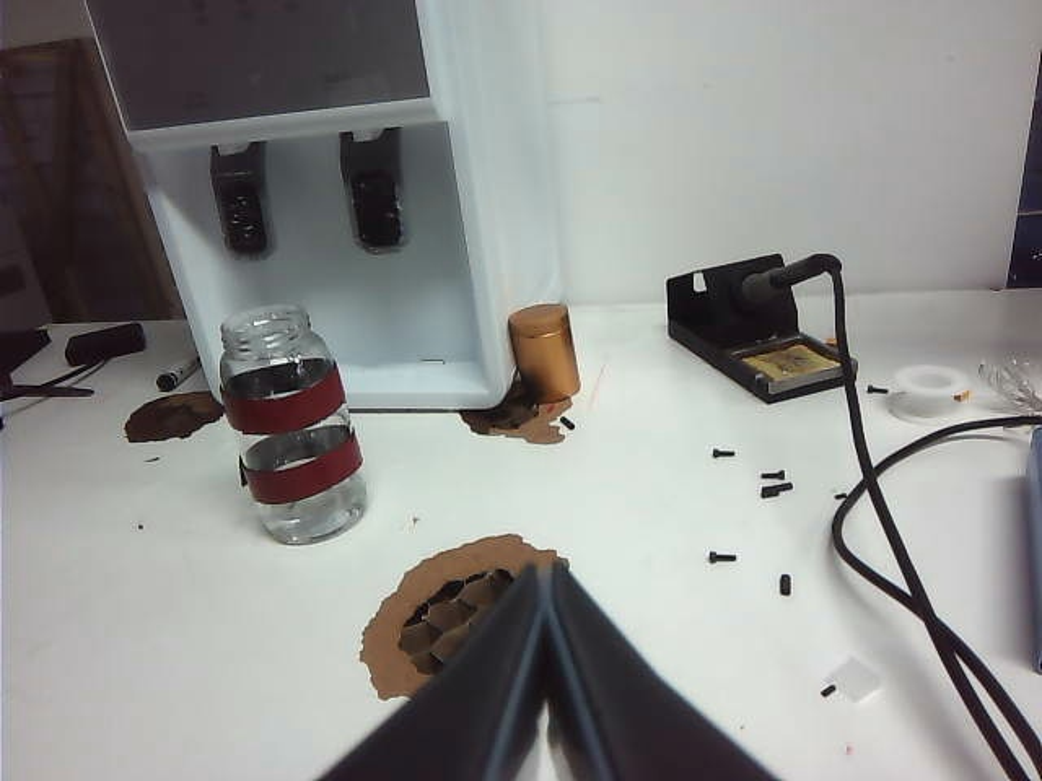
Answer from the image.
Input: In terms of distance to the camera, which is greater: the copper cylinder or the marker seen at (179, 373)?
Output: The marker.
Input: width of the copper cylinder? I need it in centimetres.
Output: Around 4.7 centimetres.
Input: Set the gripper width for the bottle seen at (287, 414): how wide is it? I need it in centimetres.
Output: Around 5.9 centimetres.
